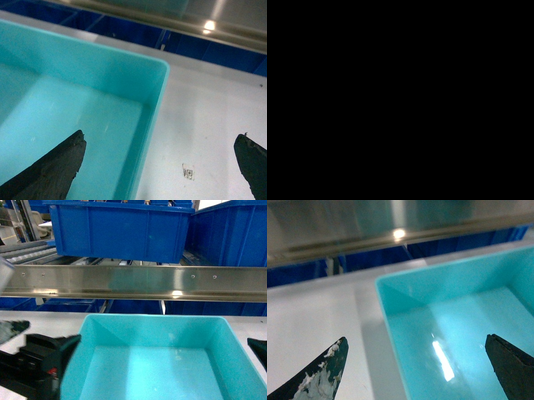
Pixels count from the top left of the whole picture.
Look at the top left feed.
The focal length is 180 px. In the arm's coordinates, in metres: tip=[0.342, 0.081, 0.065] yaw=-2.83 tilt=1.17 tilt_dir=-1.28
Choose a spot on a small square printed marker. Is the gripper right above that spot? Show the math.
Small square printed marker: pixel (189, 173)
Spot straight below the gripper: (144, 187)
Gap right in the image: about 0.061 m
Gap up in the image: about 0.020 m
Image right, in the arm's axes = (cos(yaw), sin(yaw)) = (cos(-2.83), sin(-2.83)) = (-0.952, -0.307)
Image up, in the arm's axes = (-sin(yaw), cos(yaw)) = (0.307, -0.952)
Move = gap right * image right + gap up * image up = 0.061 * (-0.952, -0.307) + 0.020 * (0.307, -0.952) = (-0.052, -0.038) m
Goal = tip + move = (0.342, 0.081) + (-0.052, -0.038) = (0.290, 0.043) m
Length of the move = sqrt((-0.052)^2 + (-0.038)^2) = 0.064 m
Lined up (within 0.02 m)? 0.064 >= 0.02, so no
